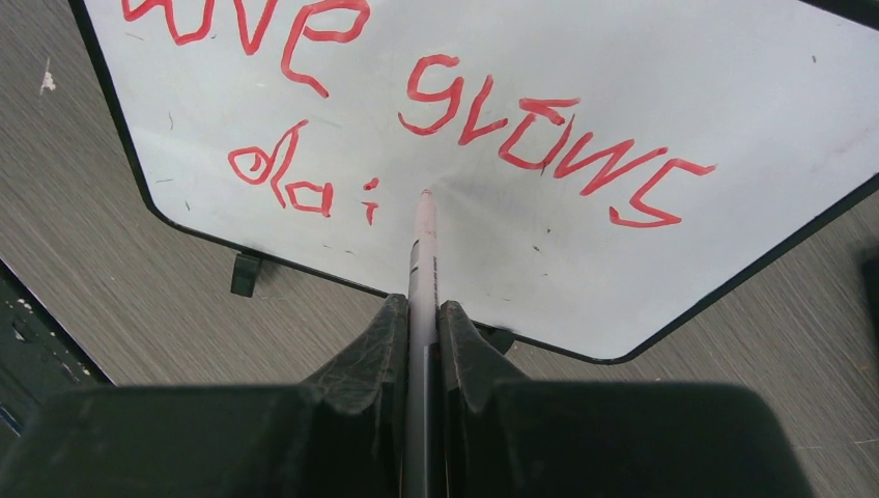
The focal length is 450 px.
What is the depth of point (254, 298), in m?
0.297
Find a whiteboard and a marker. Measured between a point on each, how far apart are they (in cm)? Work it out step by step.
Whiteboard: pixel (630, 135), depth ~ 16.0 cm
Marker: pixel (422, 446), depth ~ 9.3 cm
Offset in the image plane ~ 11.0 cm
Depth offset = 16.0 - 9.3 = 6.7 cm
Distance = sqrt(offset in the image plane**2 + depth offset**2) = sqrt(11.0**2 + 6.7**2) = 12.9 cm
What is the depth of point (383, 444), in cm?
6.8
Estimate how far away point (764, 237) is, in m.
0.181
